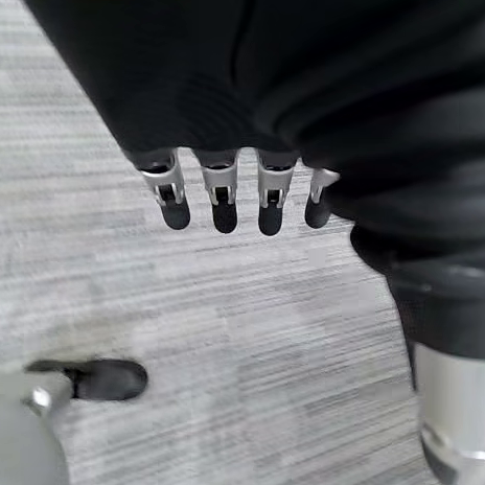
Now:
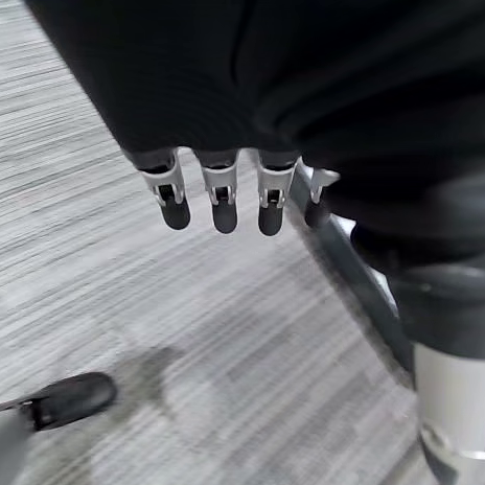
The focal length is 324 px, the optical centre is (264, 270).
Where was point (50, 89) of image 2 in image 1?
hidden
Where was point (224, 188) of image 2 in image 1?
on the gripper
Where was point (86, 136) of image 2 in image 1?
hidden
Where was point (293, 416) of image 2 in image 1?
[346, 470]
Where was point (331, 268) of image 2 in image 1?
hidden
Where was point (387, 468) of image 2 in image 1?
out of view
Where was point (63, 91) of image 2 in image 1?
hidden
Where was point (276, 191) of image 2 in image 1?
on the gripper
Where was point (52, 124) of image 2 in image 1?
hidden
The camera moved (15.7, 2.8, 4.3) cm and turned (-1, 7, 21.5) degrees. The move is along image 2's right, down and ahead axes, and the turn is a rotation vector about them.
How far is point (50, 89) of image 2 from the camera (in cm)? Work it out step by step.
Same point in image 1: hidden, so can't triangulate
Depth by eye ≈ 62.6 cm
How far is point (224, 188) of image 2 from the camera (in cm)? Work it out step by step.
Same point in image 1: it moves with the camera, so can't triangulate
Depth by eye ≈ 16.6 cm
